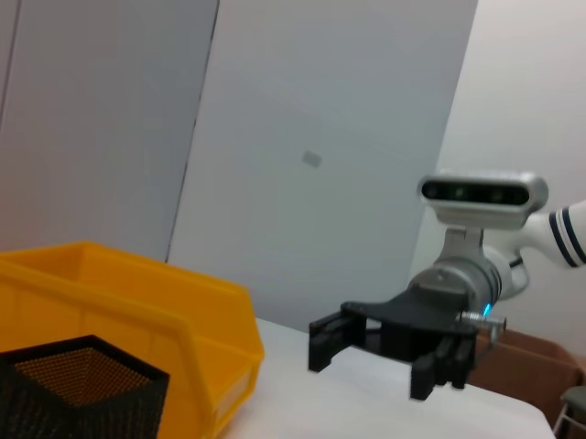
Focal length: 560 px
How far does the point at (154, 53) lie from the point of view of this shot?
739 mm
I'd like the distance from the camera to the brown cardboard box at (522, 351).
2447 mm
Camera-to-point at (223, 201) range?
919 mm
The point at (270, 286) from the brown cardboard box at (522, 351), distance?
1898 mm
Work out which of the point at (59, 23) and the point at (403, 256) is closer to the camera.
The point at (59, 23)
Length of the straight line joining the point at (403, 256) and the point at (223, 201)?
311 mm
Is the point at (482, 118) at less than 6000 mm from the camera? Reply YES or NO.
YES
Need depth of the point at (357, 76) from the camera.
893 mm
